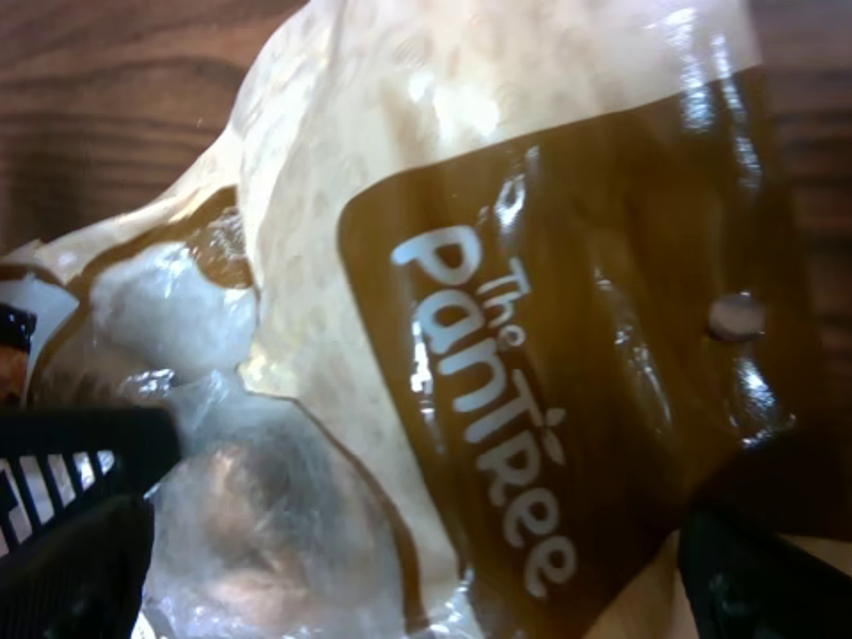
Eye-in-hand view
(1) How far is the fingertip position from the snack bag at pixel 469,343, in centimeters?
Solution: 3.2 cm
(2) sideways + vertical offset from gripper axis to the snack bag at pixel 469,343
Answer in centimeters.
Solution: right 0.9 cm, then up 2.5 cm
